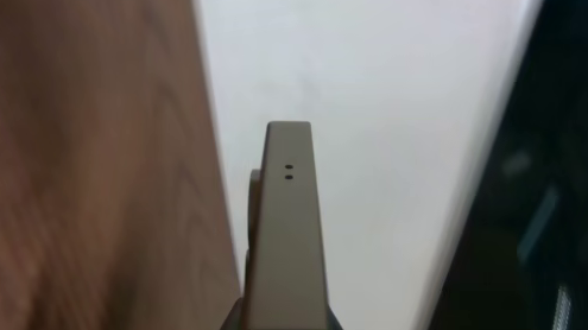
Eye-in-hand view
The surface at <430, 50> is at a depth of 43.4 cm.
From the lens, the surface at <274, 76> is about 49.8 cm away.
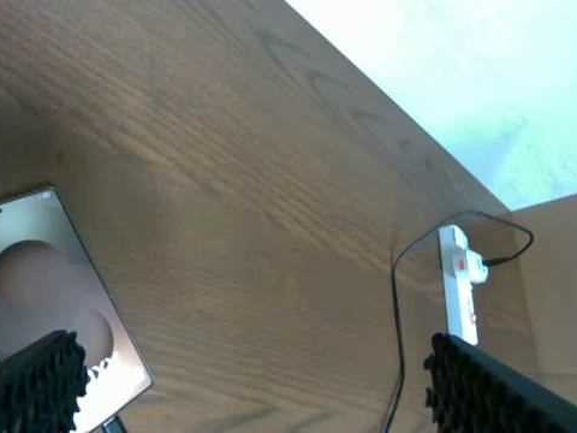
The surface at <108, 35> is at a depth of 34.2 cm.
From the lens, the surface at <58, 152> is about 28.6 cm away.
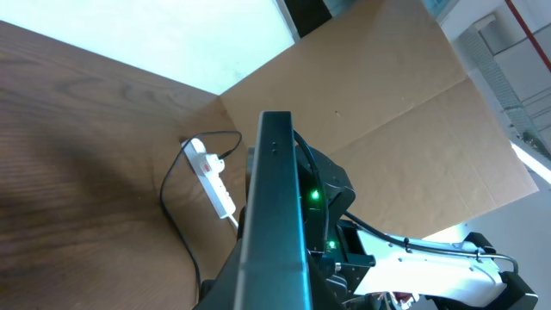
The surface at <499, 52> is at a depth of 318.6 cm.
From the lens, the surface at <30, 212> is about 31.1 cm away.
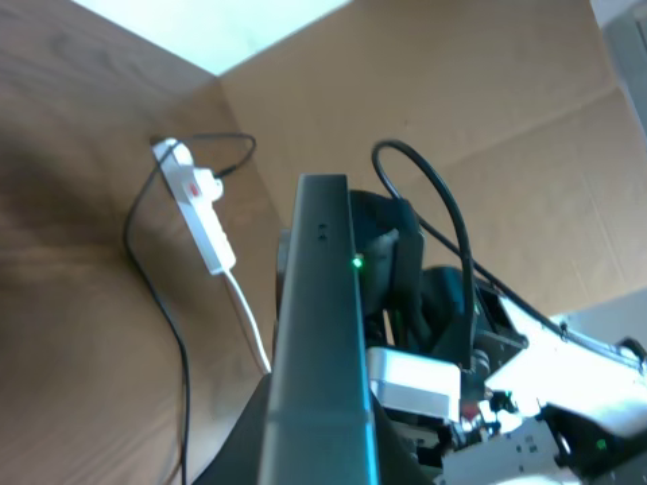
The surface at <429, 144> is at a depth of 98.1 cm.
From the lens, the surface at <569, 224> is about 94.3 cm away.
